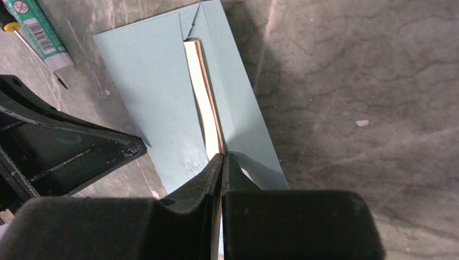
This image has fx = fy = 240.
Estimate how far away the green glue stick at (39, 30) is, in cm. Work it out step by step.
Physical size: about 2.1 cm
Opposite edges: (29, 38), (50, 24)
Size in the image = sqrt((50 - 29)^2 + (38 - 24)^2) = 25 px
Depth = focal length * physical size / size in the image = 240 * 2.1 / 25 = 20.2 cm
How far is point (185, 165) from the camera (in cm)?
18.5
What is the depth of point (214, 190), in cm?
9.3
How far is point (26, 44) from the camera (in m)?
0.261
